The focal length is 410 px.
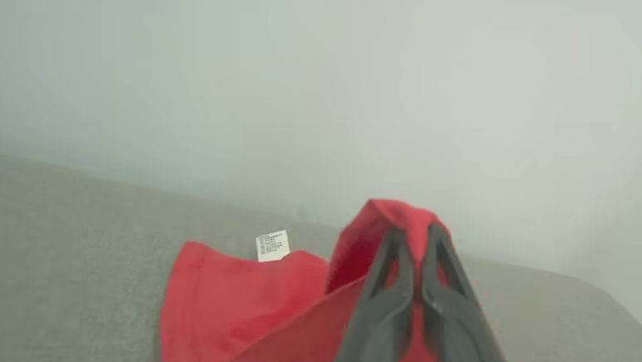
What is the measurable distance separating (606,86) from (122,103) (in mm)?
696

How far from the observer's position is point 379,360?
0.211ft

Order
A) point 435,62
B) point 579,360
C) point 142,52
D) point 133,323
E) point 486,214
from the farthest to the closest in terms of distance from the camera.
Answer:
point 486,214
point 435,62
point 142,52
point 579,360
point 133,323

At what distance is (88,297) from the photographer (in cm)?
26.2

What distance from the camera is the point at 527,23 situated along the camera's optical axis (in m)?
0.534

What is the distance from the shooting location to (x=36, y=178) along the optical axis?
1.171ft

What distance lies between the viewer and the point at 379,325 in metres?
0.070

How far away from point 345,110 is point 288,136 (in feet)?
0.275

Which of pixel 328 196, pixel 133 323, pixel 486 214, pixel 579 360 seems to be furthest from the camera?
pixel 486 214

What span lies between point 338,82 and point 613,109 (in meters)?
0.477

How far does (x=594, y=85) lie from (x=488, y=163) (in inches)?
8.34

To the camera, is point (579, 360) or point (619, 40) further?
point (619, 40)

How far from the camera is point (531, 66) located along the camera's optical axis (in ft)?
1.846

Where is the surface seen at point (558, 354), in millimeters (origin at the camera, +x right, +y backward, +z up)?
(249, -369, -183)

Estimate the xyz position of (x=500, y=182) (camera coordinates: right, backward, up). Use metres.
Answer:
(0.308, -0.649, 0.001)

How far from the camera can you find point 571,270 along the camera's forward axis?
783mm

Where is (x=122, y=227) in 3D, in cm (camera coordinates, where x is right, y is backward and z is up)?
(-14.8, -33.2, -3.6)

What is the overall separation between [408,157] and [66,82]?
1.401 feet

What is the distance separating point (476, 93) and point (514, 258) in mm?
361

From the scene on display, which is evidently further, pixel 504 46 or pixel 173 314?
pixel 504 46

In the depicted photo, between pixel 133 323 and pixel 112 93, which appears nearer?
pixel 133 323

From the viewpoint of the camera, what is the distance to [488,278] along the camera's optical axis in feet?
1.548

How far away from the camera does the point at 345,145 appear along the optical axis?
0.583 metres
